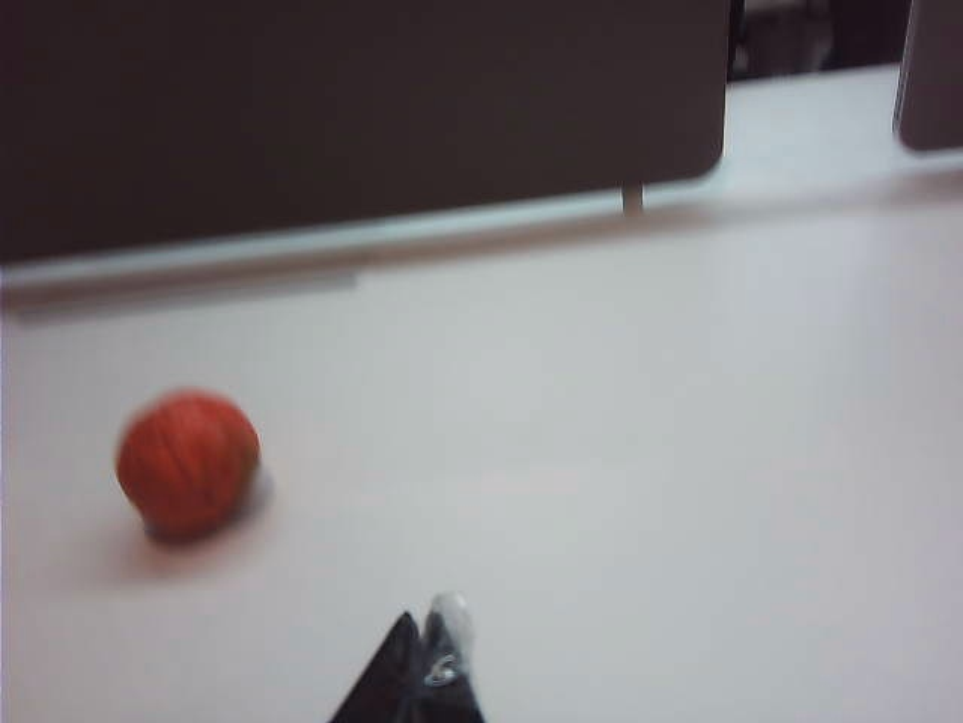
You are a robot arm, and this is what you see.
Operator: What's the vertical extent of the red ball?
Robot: I'd say 2.8 inches.
